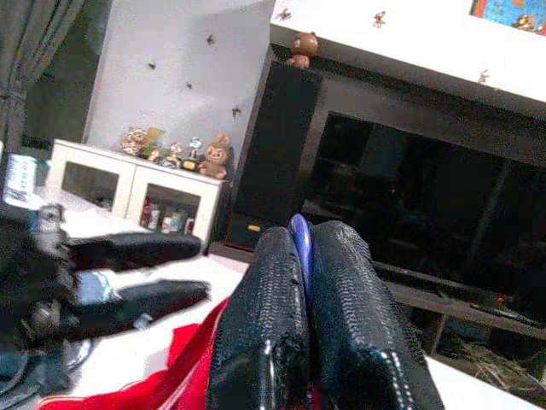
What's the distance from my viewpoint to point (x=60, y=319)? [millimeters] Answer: Looks like 185 millimeters.
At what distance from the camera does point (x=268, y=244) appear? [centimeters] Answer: That's 8.0 centimeters.
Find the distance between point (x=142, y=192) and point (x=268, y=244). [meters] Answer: That's roughly 1.378 meters.
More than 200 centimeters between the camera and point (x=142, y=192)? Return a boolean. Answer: false
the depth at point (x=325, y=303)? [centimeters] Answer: 6.4 centimeters from the camera.
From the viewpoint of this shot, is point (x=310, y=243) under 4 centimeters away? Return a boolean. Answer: false
